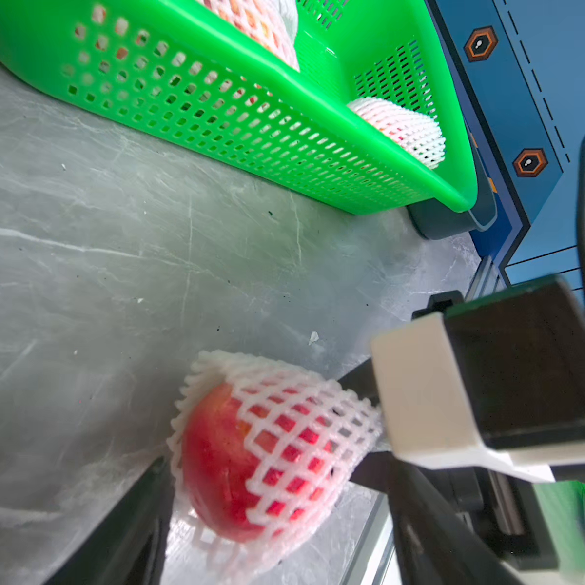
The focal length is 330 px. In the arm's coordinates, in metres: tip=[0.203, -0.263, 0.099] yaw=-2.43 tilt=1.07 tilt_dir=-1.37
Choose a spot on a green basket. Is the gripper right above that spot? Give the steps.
Green basket: at (177, 76)
Spot straight below the gripper: (240, 467)
Offset right in the image: about -0.040 m
Offset up in the image: about 0.147 m
Image right, in the arm's axes = (cos(yaw), sin(yaw)) = (cos(-2.43), sin(-2.43)) = (-0.757, -0.653)
Image up, in the arm's axes = (-sin(yaw), cos(yaw)) = (0.653, -0.757)
Move = offset right * image right + offset up * image up = -0.040 * (-0.757, -0.653) + 0.147 * (0.653, -0.757) = (0.126, -0.085) m
New position = tip + move = (0.203, -0.263) + (0.126, -0.085) = (0.329, -0.348) m
Distance to move = sqrt(0.126^2 + (-0.085)^2) = 0.152 m
Lined up (within 0.02 m)? 0.152 >= 0.02, so no
